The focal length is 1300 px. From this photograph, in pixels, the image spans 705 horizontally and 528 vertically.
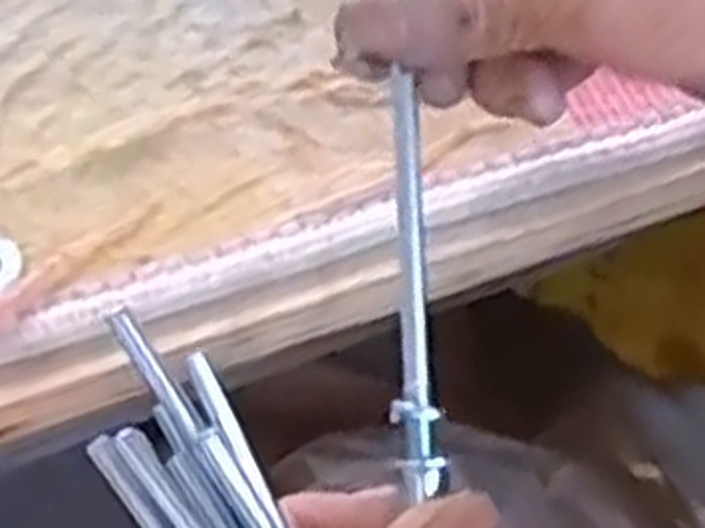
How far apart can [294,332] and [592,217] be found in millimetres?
93

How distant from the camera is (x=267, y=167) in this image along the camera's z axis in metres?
0.367

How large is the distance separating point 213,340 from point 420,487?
0.254ft

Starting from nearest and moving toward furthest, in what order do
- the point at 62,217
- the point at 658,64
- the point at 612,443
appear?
1. the point at 658,64
2. the point at 62,217
3. the point at 612,443

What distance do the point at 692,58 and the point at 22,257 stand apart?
0.181 meters

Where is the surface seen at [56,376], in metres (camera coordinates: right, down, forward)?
(-0.076, 0.029, 0.336)

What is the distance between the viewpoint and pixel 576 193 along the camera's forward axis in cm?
36.8

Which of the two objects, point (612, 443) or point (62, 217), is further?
point (612, 443)

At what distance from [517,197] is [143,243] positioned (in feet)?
0.338

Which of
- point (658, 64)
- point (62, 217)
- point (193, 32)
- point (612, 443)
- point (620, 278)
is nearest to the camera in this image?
point (658, 64)

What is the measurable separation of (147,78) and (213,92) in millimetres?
20

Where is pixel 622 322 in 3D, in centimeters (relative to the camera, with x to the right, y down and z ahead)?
(14.7, 3.2, 70.4)

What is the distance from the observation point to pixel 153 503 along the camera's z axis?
0.293 metres

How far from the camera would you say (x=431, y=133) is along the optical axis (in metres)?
0.369

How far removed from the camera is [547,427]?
0.766 m

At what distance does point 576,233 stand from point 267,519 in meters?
0.133

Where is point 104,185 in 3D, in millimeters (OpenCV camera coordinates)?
(-68, -22, 364)

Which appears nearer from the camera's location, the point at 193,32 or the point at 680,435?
the point at 193,32

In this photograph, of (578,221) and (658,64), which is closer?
(658,64)

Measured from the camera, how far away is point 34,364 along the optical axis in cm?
33.5

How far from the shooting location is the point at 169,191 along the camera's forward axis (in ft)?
1.188

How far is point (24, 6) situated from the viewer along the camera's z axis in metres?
0.406

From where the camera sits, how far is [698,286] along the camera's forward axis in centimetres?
69.5
